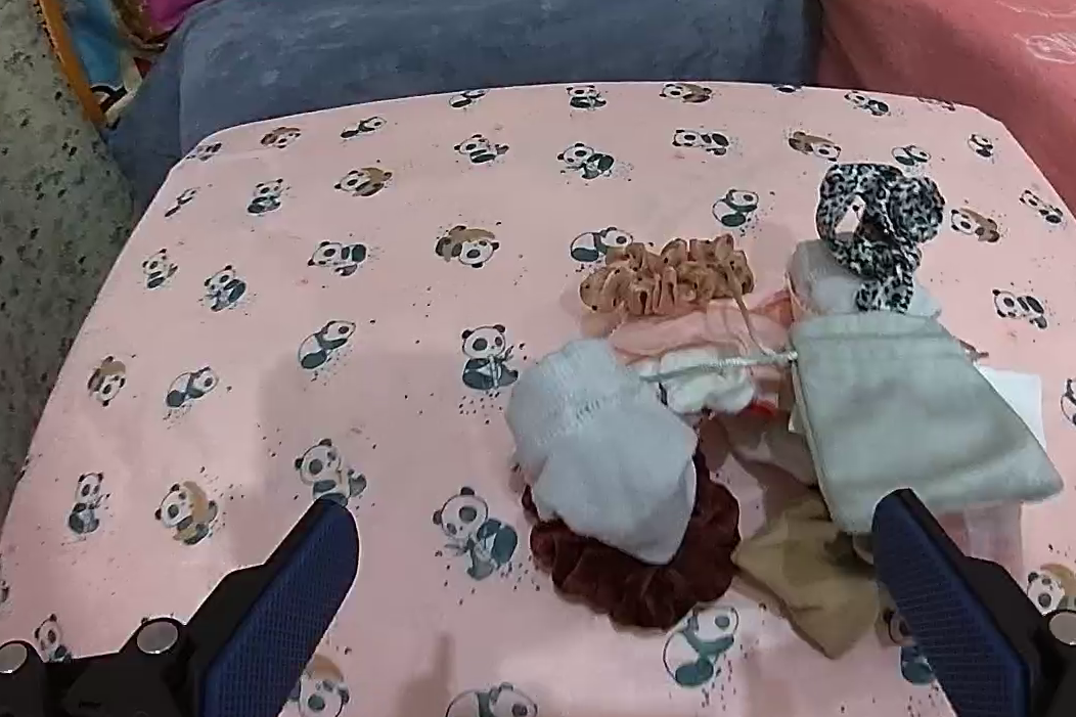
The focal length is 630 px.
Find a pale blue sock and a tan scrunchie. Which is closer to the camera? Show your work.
Pale blue sock: at (602, 457), depth ≈ 17.1 cm
Tan scrunchie: at (664, 278), depth ≈ 27.0 cm
Comparison: 17.1 < 27.0
Closer to the camera: pale blue sock
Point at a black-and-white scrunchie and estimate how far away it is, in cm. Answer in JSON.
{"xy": [879, 222], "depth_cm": 22.9}
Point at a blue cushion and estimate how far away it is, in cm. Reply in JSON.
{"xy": [490, 7], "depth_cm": 53.8}
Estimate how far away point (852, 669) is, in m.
0.19
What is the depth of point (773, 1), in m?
0.65
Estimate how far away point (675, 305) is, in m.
0.26
